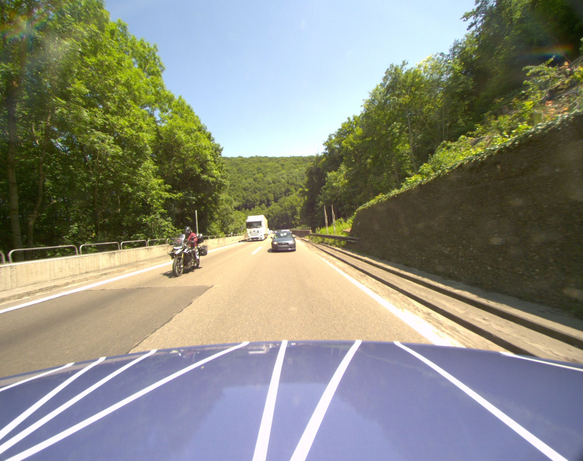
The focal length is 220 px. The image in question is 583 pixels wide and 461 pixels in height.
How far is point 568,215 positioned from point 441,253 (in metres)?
2.46

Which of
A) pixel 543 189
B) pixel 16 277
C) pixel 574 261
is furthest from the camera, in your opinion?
pixel 16 277

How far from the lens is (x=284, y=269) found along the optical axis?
917cm

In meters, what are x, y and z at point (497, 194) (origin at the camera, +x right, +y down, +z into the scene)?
(4.16, -0.74, 4.56)

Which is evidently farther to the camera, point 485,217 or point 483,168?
point 483,168

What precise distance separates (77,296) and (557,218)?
426 inches

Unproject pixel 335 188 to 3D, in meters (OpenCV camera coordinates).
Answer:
(12.84, -12.35, 65.00)

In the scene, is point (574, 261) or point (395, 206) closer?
point (574, 261)

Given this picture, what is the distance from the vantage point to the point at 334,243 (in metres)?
15.4

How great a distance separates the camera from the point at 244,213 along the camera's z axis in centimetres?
7323

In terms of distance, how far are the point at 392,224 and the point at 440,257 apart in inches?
120

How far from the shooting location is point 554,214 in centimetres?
355

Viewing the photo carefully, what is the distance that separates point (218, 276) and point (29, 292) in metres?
5.28

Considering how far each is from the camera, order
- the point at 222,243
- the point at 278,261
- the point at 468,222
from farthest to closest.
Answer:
the point at 222,243 > the point at 278,261 > the point at 468,222

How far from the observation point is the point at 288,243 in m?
15.6

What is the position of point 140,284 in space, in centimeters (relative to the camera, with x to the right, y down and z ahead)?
(-520, 184, 731)

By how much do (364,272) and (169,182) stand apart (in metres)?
34.0

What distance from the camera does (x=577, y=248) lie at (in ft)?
10.4

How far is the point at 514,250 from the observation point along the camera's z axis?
3955 mm

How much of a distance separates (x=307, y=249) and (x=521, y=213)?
43.6 ft

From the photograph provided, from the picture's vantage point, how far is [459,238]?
5190 mm

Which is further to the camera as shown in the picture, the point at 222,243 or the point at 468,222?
the point at 222,243

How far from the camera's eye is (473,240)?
4.82 metres
